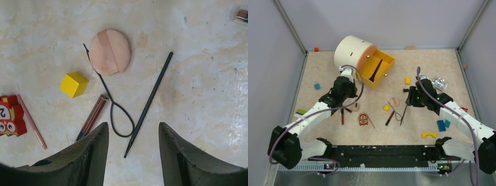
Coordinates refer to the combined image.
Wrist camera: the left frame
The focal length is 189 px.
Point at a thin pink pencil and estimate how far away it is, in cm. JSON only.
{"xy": [31, 121], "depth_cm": 32.3}
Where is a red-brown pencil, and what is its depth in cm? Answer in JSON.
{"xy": [92, 116], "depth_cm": 27.8}
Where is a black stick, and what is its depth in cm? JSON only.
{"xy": [148, 103], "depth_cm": 25.5}
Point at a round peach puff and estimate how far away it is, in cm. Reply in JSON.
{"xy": [110, 52], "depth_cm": 24.6}
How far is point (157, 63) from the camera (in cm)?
24.3
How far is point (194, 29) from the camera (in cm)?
22.2
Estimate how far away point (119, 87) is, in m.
0.265
